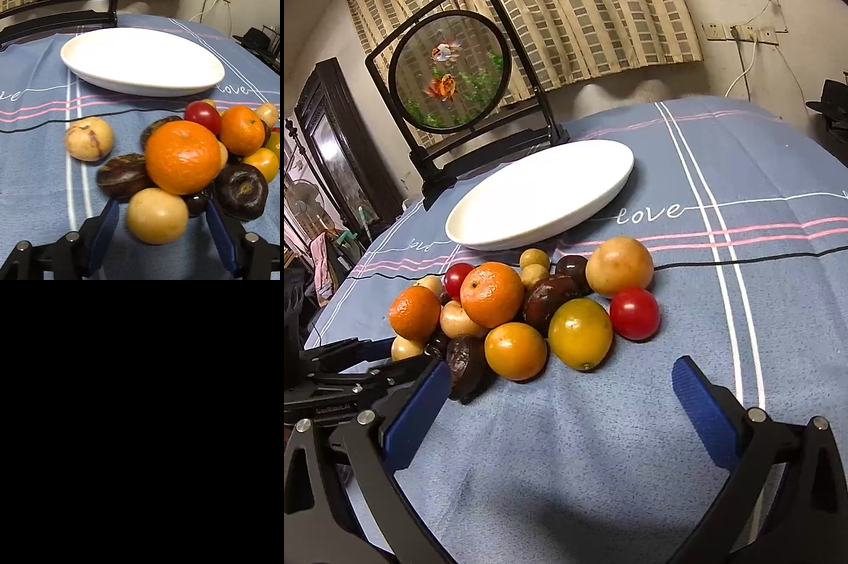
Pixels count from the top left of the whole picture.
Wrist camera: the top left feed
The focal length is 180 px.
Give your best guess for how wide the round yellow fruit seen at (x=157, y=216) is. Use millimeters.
39
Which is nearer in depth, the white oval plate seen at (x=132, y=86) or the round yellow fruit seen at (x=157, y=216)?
round yellow fruit
